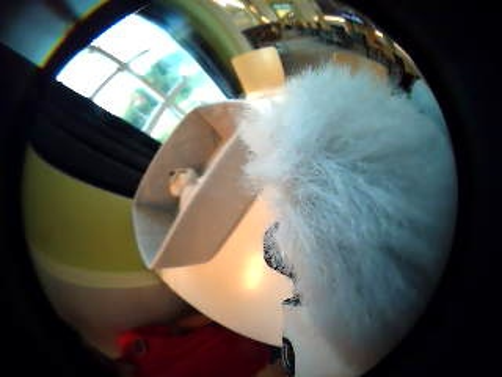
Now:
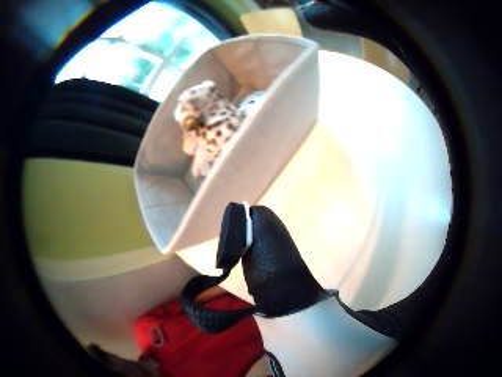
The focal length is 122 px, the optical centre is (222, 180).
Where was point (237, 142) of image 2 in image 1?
[199, 186]
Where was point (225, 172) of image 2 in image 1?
[193, 205]
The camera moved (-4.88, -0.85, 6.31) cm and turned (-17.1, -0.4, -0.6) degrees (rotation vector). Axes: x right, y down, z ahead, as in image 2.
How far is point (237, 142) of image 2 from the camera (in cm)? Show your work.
In image 1: (199, 186)
Lens distortion: small
With the camera's turn undone = (199, 186) rotated by (17.1, 0.4, 0.6) degrees = (199, 149)
Shift in x = 199 − 237 = -38 px
Pixels from centre = 199 − 222 = -23 px
Depth = (focal length × move right − pixels from centre × move ahead) / shift = (122 × (-4.88) − (-23) × 6.31) / (-38) = (-595.36 − (-145.13)) / (-38) = -450.23 / (-38) = 11.8 cm
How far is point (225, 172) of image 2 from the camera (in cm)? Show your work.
In image 1: (193, 205)
Lens distortion: small
With the camera's turn undone = (193, 205) rotated by (17.1, 0.4, 0.6) degrees = (194, 168)
Shift in x = 194 − 225 = -31 px
Pixels from centre = 194 − 222 = -28 px
Depth = (focal length × move right − pixels from centre × move ahead) / shift = (122 × (-4.88) − (-28) × 6.31) / (-31) = (-595.36 − (-176.68)) / (-31) = -418.68 / (-31) = 13.5 cm
